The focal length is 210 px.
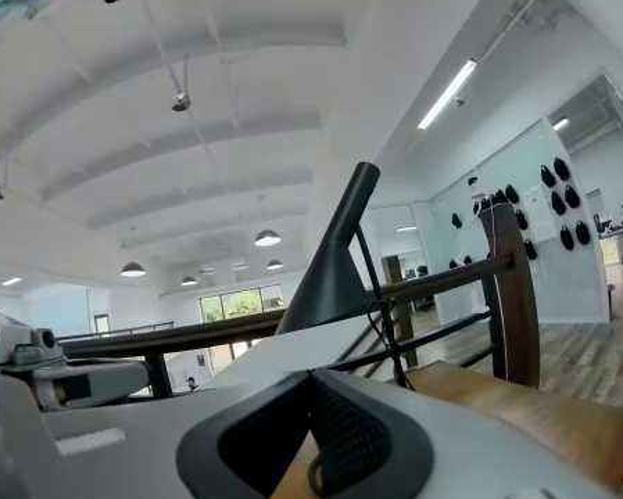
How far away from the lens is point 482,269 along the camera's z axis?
32.64 inches

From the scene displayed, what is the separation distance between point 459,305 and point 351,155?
325.5cm

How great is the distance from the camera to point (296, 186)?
4853 mm

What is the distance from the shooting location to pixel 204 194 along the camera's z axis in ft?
14.24

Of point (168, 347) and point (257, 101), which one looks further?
point (257, 101)

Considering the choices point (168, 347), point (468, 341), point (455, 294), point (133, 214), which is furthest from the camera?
point (133, 214)

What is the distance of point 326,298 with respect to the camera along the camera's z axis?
0.931ft

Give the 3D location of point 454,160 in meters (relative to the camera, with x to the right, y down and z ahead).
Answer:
(2.391, -1.551, 3.044)

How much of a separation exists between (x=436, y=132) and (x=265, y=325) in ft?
13.86

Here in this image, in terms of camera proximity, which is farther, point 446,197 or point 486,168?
point 446,197

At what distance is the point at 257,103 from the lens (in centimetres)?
275.9

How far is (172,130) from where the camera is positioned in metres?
2.75

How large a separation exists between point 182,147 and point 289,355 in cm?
359.2

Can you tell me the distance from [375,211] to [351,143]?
5.692ft

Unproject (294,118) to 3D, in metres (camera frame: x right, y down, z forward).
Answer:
(-0.273, -2.186, 3.229)

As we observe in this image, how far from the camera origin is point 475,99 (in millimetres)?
2277

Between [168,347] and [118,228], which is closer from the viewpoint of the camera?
[168,347]

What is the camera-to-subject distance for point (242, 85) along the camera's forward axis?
94.29 inches

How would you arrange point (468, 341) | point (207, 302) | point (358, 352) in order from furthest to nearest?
point (207, 302), point (468, 341), point (358, 352)

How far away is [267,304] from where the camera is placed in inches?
230.94

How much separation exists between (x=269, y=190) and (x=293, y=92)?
2.38 m

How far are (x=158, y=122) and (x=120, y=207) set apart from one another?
2.69m

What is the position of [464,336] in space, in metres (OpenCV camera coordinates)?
(2.285, 1.251, 2.561)
